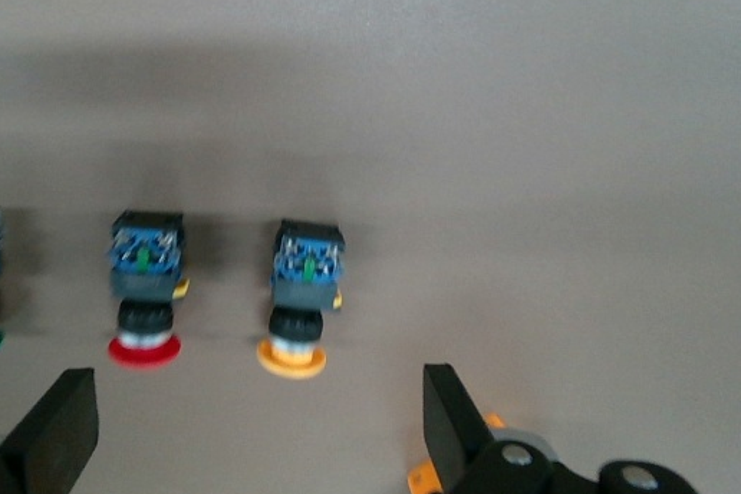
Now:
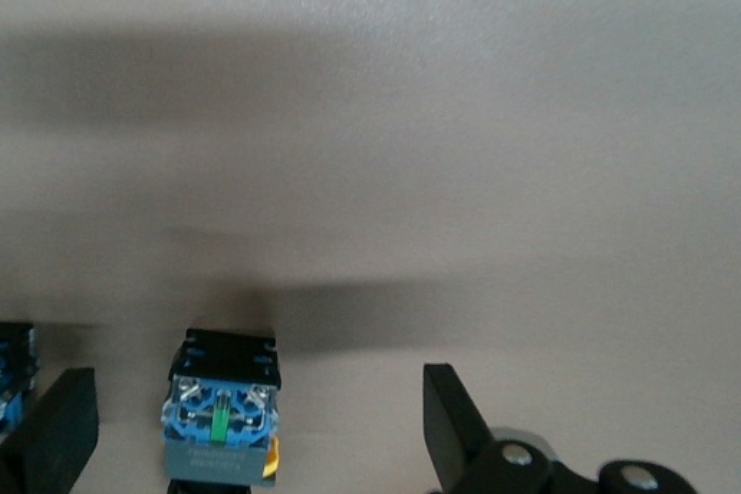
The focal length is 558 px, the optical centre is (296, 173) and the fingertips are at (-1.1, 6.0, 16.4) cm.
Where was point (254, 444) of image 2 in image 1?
[328, 285]
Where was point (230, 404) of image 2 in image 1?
[315, 257]
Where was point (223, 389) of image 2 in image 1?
[311, 247]
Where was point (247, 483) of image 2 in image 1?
[321, 310]
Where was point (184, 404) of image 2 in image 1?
[287, 256]
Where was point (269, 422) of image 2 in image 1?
[338, 271]
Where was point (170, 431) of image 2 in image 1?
[278, 274]
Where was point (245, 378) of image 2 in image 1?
[326, 237]
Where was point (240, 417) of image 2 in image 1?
[321, 266]
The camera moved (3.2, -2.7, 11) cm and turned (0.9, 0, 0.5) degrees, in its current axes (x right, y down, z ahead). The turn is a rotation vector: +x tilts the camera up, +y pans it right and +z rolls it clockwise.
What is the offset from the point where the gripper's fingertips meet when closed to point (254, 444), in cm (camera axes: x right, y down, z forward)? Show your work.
Same point in image 1: (328, 285)
Lens distortion: small
Without the rotation = (328, 285) rotated by (-0.9, 0, -0.5) degrees = (329, 294)
Disparity in y = 294 − 444 = -150 px
Pixels from centre = 294 − 173 = 121 px
Depth = (focal length × move down − pixels from centre × move ahead) / disparity = (558 × (-2.7) − 121 × 11) / (-150) = (-1506.6 − 1331) / (-150) = -2837.6 / (-150) = 18.9 cm
Right of the camera = (x − centre x) × depth / focal length = (254 − 296) × 18.9 / 558 = -1.4 cm
Down from the camera = (y − centre y) × depth / focal length = (444 − 173) × 18.9 / 558 = 9.2 cm
From the fingertips = (right, down, depth) − fingertips = (-1.4, 9.2, 18.9) − (-1.1, 6.0, 16.4) = (-0.3, 3.2, 2.5) cm
Between the fingers? no
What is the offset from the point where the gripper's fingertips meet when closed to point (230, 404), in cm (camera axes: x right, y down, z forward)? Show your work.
Same point in image 1: (315, 257)
Lens distortion: small
Without the rotation = (315, 257) rotated by (-0.9, 0, -0.5) degrees = (316, 266)
Disparity in y = 266 − 404 = -138 px
Pixels from centre = 266 − 173 = 93 px
Depth = (focal length × move down − pixels from centre × move ahead) / disparity = (558 × (-2.7) − 93 × 11) / (-138) = (-1506.6 − 1023) / (-138) = -2529.6 / (-138) = 18.3 cm
Right of the camera = (x − centre x) × depth / focal length = (230 − 296) × 18.3 / 558 = -2.2 cm
Down from the camera = (y − centre y) × depth / focal length = (404 − 173) × 18.3 / 558 = 7.6 cm
From the fingertips = (right, down, depth) − fingertips = (-2.2, 7.6, 18.3) − (-1.1, 6.0, 16.4) = (-1.1, 1.6, 1.9) cm
Between the fingers? no
